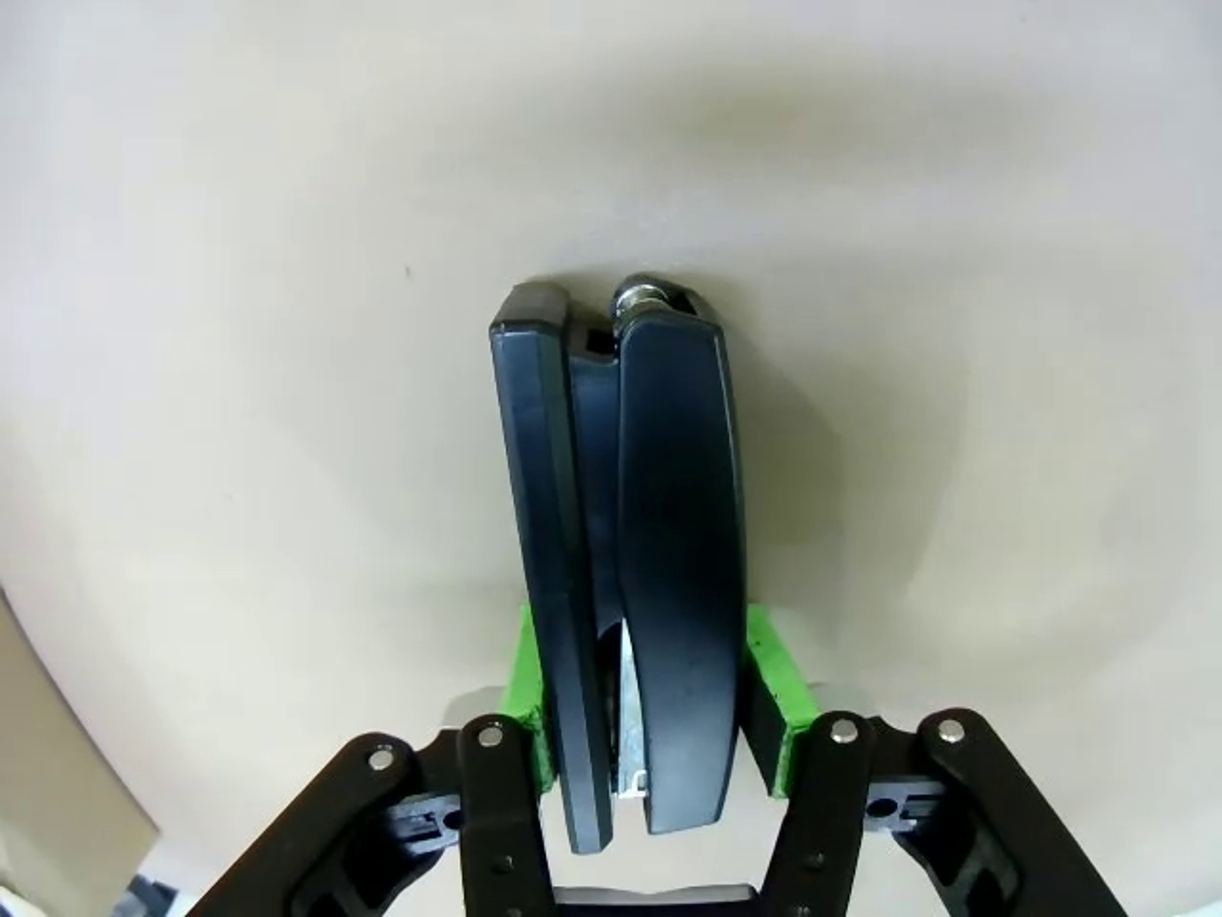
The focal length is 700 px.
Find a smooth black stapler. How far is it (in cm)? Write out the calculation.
Location: (648, 480)
Opposite edges: (525, 573), (743, 541)
Apparent size = √((743 − 525)² + (573 − 541)²) = 220 px
Physical size ≈ 3.5 cm
Distance from the camera = focal length × physical size ÷ apparent size = 700 × 3.5 ÷ 220 = 11.1 cm
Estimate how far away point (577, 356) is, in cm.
9.8
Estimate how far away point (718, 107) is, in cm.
10.4
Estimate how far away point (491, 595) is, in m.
0.155
